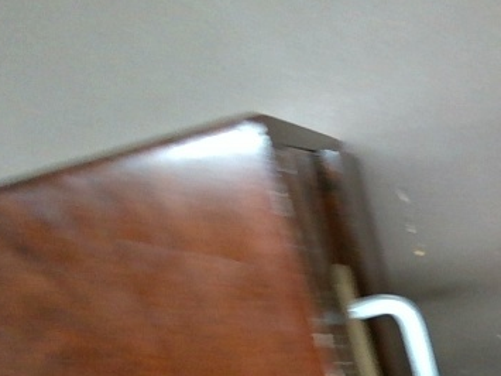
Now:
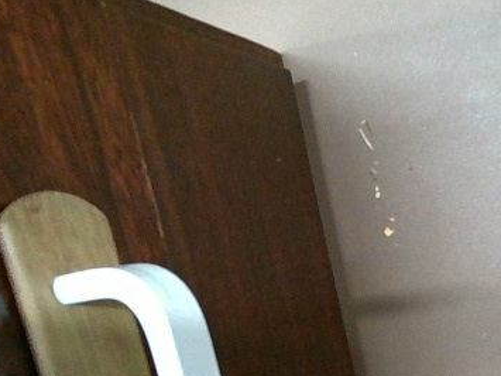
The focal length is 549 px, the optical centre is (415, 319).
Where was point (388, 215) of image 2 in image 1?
[419, 243]
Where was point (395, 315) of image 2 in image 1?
[425, 304]
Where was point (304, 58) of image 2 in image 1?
[358, 145]
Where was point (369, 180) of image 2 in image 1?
[404, 221]
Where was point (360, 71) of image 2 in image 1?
[397, 154]
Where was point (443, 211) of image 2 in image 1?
[454, 238]
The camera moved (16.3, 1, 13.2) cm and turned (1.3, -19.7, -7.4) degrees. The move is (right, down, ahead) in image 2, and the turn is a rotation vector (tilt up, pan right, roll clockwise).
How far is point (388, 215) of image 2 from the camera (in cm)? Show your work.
Same point in image 1: (419, 243)
Lens distortion: small
Without the rotation = (419, 243) rotated by (-1.3, 19.7, 7.4) degrees = (625, 265)
Disparity in x = 625 - 388 = 237 px
Pixels from centre = 625 - 415 = 210 px
Depth = (focal length * move right - pixels from centre * move ahead) / disparity = (549 * 16.3 - 210 * 13.2) / 237 = (8948.7 - 2772) / 237 = 6176.7 / 237 = 26.1 cm
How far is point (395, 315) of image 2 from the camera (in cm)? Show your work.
Same point in image 1: (425, 304)
Lens distortion: small
Without the rotation = (425, 304) rotated by (-1.3, 19.7, 7.4) degrees = (624, 330)
Disparity in x = 624 - 395 = 229 px
Pixels from centre = 624 - 415 = 209 px
Depth = (focal length * move right - pixels from centre * move ahead) / disparity = (549 * 16.3 - 209 * 13.2) / 229 = (8948.7 - 2758.8) / 229 = 6189.9 / 229 = 27.0 cm
